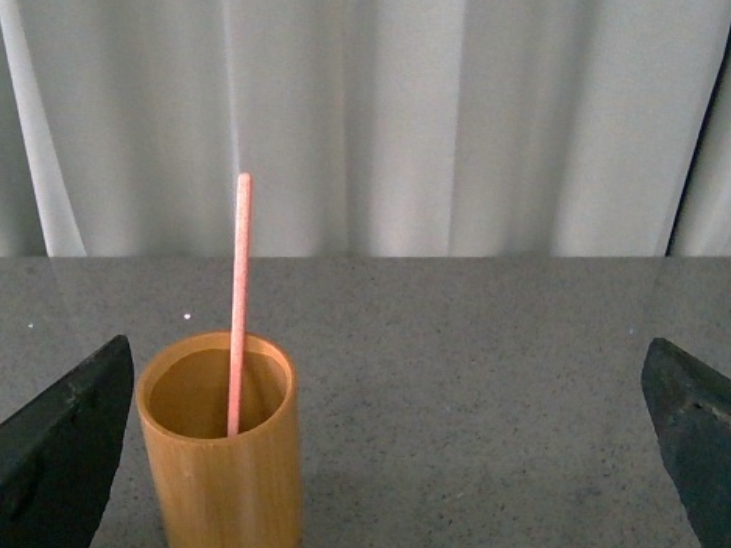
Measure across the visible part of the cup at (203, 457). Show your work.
Physical span ≈ 7.5 cm
Edge pixels: (149, 459), (298, 454)
Span in the image = √((298 - 149)² + (459 - 454)²) = 149 px
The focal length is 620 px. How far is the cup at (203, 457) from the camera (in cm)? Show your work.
Distance = focal length × physical span / span in the image = 620 × 7.5 / 149 = 31.2 cm
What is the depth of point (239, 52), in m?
0.54
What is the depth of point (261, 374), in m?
0.35
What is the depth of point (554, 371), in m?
0.50
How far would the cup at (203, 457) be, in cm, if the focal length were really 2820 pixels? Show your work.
Distance = focal length × physical span / span in the image = 2820 × 7.5 / 149 = 141.9 cm
